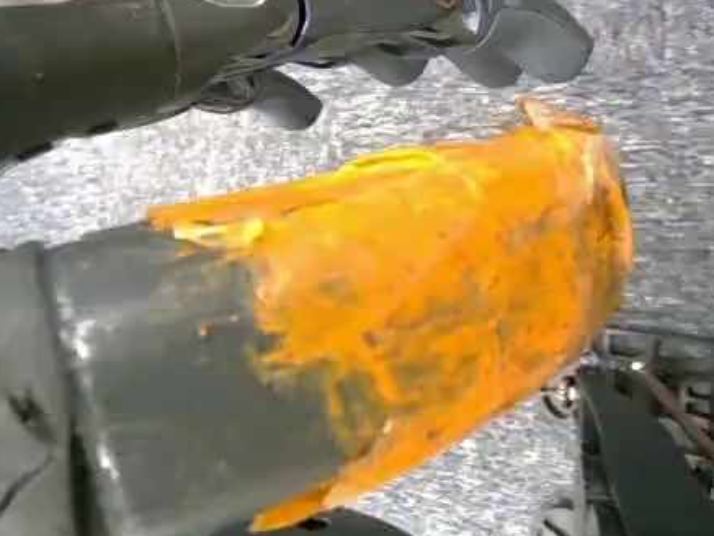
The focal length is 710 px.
Operator: From where this photo was taken, how far away is the point at <162, 151> in centimeters?
Robot: 89.0 centimeters
Operator: What's the camera depth reading for the point at <193, 154> in centimeters?
Robot: 85.3 centimeters
Operator: Does the point at <8, 200> lie farther from the camera than the point at <471, 531>?
Robot: yes
Operator: Compared with the point at <487, 479>, is the point at <662, 107> farther from the camera?
Robot: no
Operator: How much distance separates the camera from the point at <564, 468> in centimeters?
Robot: 60.2 centimeters
